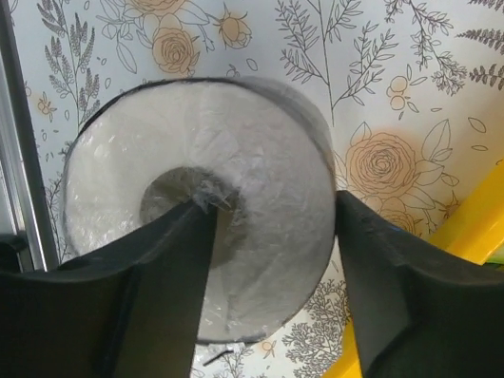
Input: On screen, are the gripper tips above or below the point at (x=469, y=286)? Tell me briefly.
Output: The gripper tips appear above the point at (x=469, y=286) in the photo.
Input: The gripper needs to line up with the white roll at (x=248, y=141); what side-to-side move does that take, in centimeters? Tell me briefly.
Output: Estimate: 0.8 cm to the left.
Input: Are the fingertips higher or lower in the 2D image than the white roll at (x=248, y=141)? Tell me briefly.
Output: In the 2D image, the fingertips appear lower than the white roll at (x=248, y=141).
